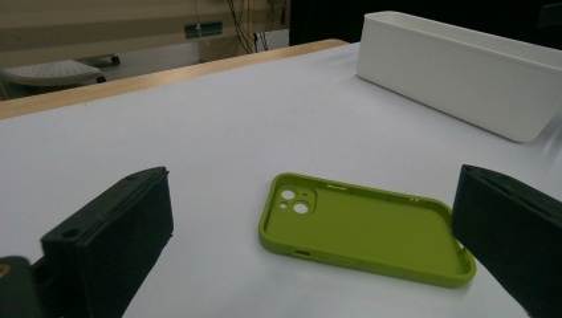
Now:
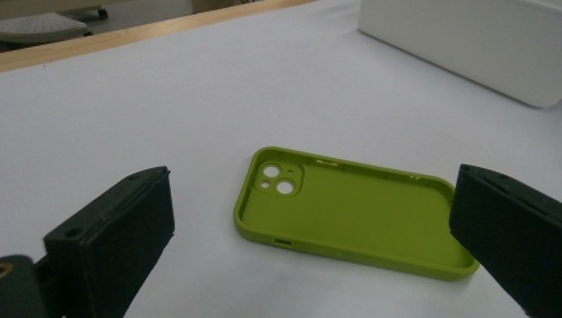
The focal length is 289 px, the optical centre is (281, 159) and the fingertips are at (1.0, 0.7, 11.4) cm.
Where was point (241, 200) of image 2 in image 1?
[264, 218]
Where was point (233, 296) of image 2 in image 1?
[261, 299]
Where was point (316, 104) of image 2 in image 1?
[323, 138]
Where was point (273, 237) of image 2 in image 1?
[294, 248]
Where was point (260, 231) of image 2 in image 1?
[283, 242]
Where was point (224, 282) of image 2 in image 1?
[253, 288]
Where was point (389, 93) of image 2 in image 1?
[387, 129]
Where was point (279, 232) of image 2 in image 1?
[299, 243]
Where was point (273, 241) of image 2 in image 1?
[294, 252]
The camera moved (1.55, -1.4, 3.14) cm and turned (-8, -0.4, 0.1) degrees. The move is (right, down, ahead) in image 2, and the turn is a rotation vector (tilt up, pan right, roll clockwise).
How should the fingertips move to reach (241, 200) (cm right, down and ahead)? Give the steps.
Match in image 1: (264, 218)
Lens distortion: small
Corrected for the turn = (264, 218) rotated by (8, 0.4, -0.1) degrees = (266, 177)
Shift in x = 266 - 241 = 25 px
Pixels from centre = 266 - 281 = -15 px
Depth = (focal length * move right - pixels from centre * move ahead) / shift = (289 * 1.55 - (-15) * 3.14) / 25 = (447.95 - (-47.1)) / 25 = 495.05 / 25 = 19.8 cm
Right of the camera = (x - centre x) * depth / focal length = (241 - 281) * 19.8 / 289 = -2.7 cm
Down from the camera = (y - centre y) * depth / focal length = (200 - 159) * 19.8 / 289 = 2.8 cm
Offset = (right, down, depth) - fingertips = (-2.7, 2.8, 19.8) - (1.0, 0.7, 11.4) = (-3.7, 2.1, 8.4) cm
Would closing now pinch that exact spot? no
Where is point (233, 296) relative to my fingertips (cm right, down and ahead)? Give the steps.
Match in image 1: (261, 299)
Lens distortion: small
Corrected for the turn = (261, 299) rotated by (8, 0.4, -0.1) degrees = (264, 252)
Shift in y = 252 - 296 = -44 px
Pixels from centre = 252 - 159 = 93 px
Depth = (focal length * move down - pixels from centre * move ahead) / shift = (289 * (-1.4) - 93 * 3.14) / (-44) = (-404.6 - 292.02) / (-44) = -696.62 / (-44) = 15.8 cm
Right of the camera = (x - centre x) * depth / focal length = (233 - 281) * 15.8 / 289 = -2.6 cm
Down from the camera = (y - centre y) * depth / focal length = (296 - 159) * 15.8 / 289 = 7.5 cm
Offset = (right, down, depth) - fingertips = (-2.6, 7.5, 15.8) - (1.0, 0.7, 11.4) = (-3.6, 6.8, 4.4) cm
Would closing now pinch that exact spot? no
